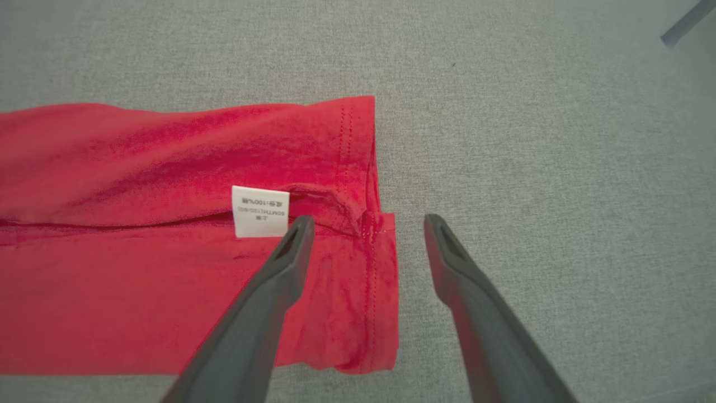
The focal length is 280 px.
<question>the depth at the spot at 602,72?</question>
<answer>224 mm</answer>
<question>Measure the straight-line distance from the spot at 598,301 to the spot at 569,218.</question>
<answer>54 mm</answer>
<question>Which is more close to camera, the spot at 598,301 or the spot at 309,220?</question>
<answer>the spot at 309,220</answer>
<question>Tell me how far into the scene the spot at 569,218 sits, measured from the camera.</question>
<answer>179 mm</answer>
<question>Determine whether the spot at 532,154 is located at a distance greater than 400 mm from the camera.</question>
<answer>nope</answer>
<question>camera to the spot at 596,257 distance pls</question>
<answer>174 mm</answer>
